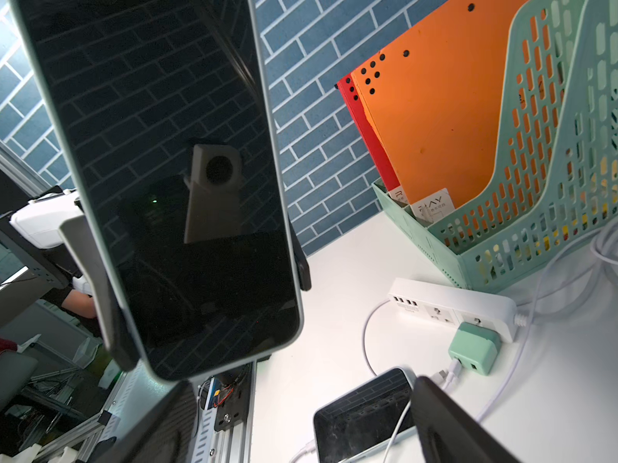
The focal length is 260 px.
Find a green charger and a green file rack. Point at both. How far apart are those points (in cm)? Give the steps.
Green charger: at (474, 352), depth ≈ 29.9 cm
Green file rack: at (583, 179), depth ≈ 29.9 cm
Gap in the image plane ≈ 22.5 cm
Depth gap = 29.9 - 29.9 = 0.0 cm
Straight-line distance = √(gap in the image plane² + depth gap²) = √(22.5² + 0.0²) = 22.5 cm
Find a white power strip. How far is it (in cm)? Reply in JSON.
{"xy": [451, 304], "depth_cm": 33.1}
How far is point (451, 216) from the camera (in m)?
0.396
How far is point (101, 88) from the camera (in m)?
0.081
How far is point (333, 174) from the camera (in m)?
0.674
